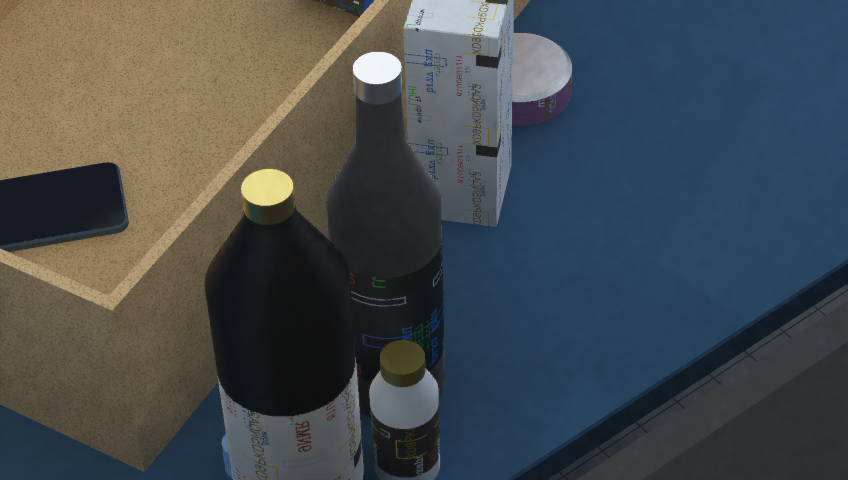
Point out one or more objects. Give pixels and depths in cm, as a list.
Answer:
- bottle [284,342]: 118.9 cm

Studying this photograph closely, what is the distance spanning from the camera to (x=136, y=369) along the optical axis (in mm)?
1341

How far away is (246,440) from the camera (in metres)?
1.270

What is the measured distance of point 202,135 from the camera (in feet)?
5.375

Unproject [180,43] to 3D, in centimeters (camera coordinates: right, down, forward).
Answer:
(-20.9, -16.8, 171.9)

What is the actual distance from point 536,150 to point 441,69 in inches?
7.53

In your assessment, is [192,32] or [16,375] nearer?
[16,375]

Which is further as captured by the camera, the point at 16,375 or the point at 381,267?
the point at 16,375

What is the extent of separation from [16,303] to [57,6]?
48.6 centimetres

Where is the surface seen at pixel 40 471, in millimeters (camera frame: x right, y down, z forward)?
(-269, 162, 1408)

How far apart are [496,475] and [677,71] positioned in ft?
1.476

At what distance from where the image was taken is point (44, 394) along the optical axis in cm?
140.6

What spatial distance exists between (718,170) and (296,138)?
1.205ft

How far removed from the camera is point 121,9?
175.2 cm

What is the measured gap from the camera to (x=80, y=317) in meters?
1.309

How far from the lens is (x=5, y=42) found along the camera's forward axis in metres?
1.724

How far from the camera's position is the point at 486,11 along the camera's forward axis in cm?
144.4

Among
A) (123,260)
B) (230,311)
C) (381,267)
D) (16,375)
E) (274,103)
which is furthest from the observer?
(274,103)
